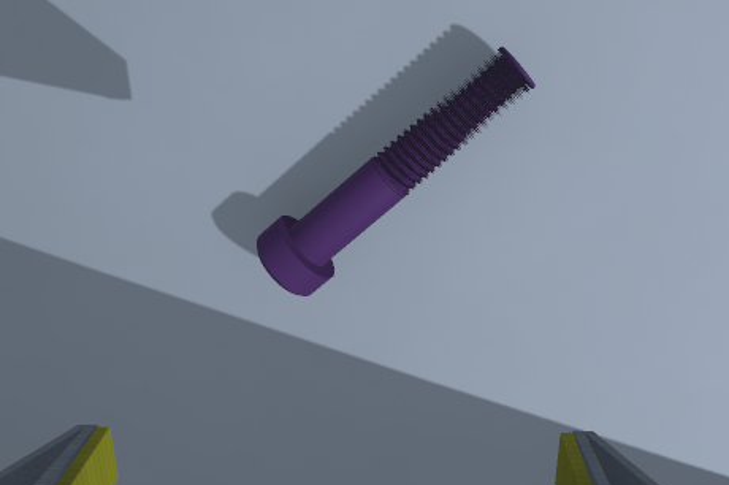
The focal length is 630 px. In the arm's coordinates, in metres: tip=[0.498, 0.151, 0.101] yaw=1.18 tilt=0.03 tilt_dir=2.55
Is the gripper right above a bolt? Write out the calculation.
Bolt: pixel (385, 179)
Going straight down, the gripper lands at: (371, 213)
Offset right in the image ≈ 0.005 m
Offset up in the image ≈ 0.017 m
Image right, in the arm's axes = (cos(yaw), sin(yaw)) = (cos(1.18), sin(1.18)) = (0.381, 0.925)
Image up, in the arm's axes = (-sin(yaw), cos(yaw)) = (-0.925, 0.381)
Move = offset right × image right + offset up × image up = 0.005 × (0.381, 0.925) + 0.017 × (-0.925, 0.381) = (-0.014, 0.011) m
Target = tip + move = (0.498, 0.151) + (-0.014, 0.011) = (0.484, 0.162) m
Distance to move = √((-0.014)² + 0.011²) = 0.018 m
Lined up (within 0.02 m)? 0.018 < 0.02, so yes
